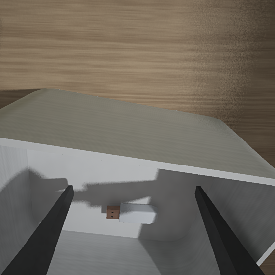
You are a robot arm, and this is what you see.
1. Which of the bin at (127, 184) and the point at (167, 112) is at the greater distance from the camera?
the bin at (127, 184)
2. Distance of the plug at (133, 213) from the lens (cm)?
16.3 centimetres
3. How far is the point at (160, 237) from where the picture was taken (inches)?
7.6 inches
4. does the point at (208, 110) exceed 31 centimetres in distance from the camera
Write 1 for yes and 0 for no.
0
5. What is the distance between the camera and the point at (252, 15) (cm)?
10.7 centimetres
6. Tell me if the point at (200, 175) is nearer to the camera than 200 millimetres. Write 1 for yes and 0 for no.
1
